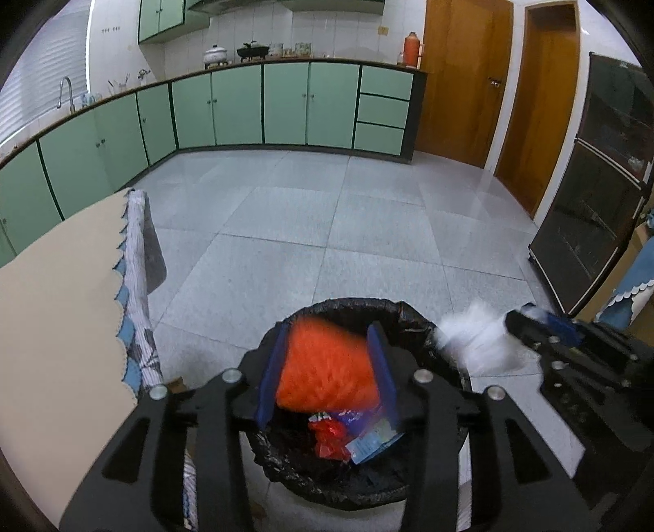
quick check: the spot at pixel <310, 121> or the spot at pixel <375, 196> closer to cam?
spot at pixel <375, 196>
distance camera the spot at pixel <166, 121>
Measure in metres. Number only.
1.63
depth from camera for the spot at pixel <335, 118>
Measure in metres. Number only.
1.66
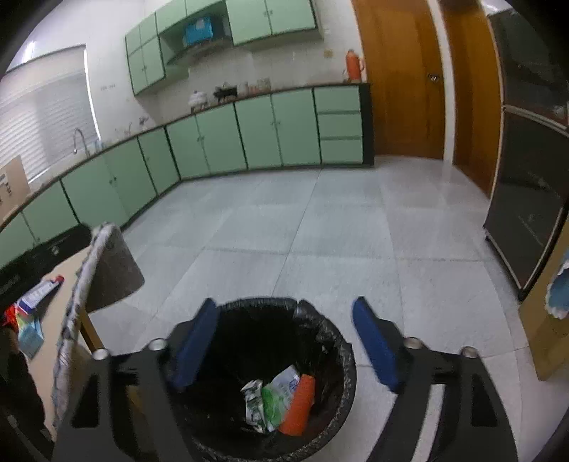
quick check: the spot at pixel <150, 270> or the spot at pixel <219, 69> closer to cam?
spot at pixel <150, 270>
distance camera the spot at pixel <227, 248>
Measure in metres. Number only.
1.14
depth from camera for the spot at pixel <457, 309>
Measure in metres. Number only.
0.60
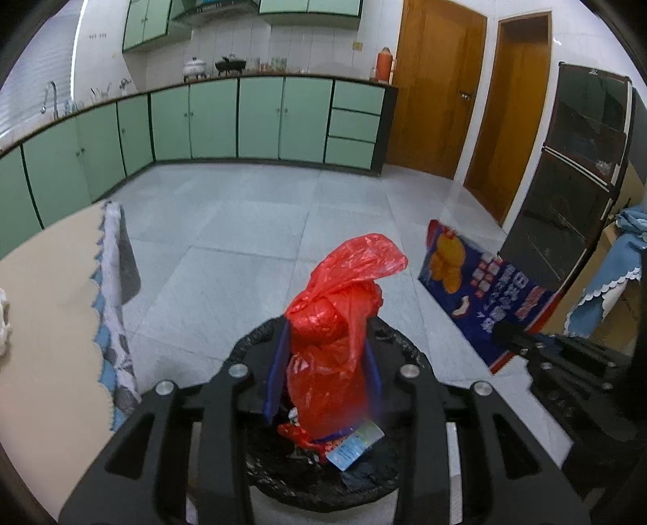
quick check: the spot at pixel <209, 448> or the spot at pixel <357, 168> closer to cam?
spot at pixel <209, 448>
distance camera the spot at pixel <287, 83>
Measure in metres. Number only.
1.47
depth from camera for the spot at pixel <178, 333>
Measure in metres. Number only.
0.67
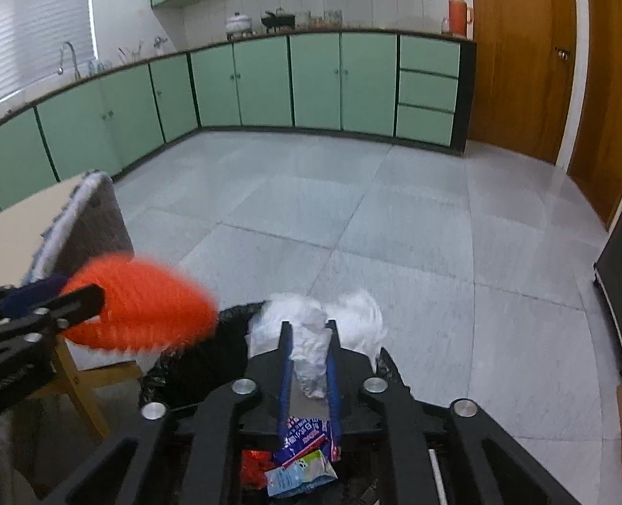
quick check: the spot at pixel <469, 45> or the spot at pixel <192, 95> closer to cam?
spot at pixel <469, 45>
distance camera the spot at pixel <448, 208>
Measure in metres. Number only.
1.20
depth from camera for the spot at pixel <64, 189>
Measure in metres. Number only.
0.35
